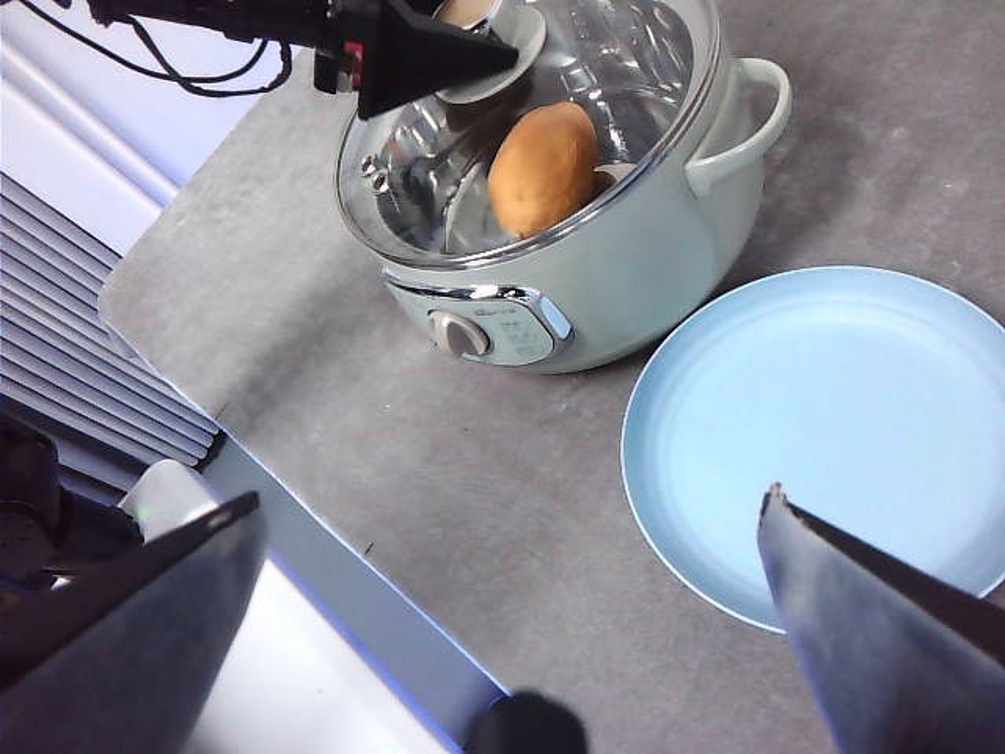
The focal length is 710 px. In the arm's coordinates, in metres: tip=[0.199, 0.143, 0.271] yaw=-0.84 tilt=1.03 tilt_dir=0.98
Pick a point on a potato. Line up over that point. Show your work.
Potato: at (544, 168)
Going straight down, the gripper lands at: (723, 728)
Gap right in the picture ≈ -0.041 m
Gap up in the picture ≈ 0.288 m
Picture right, in the arm's axes = (cos(yaw), sin(yaw)) = (cos(-0.84), sin(-0.84)) = (0.667, -0.745)
Picture up, in the arm's axes = (-sin(yaw), cos(yaw)) = (0.745, 0.667)
Move = gap right × picture right + gap up × picture up = -0.041 × (0.667, -0.745) + 0.288 × (0.745, 0.667) = (0.187, 0.223) m
Goal = tip + move = (0.199, 0.143) + (0.187, 0.223) = (0.386, 0.366) m
Length of the move = √(0.187² + 0.223²) = 0.291 m
Lined up to begin with (within 0.02 m)? 0.291 ≥ 0.02, so no
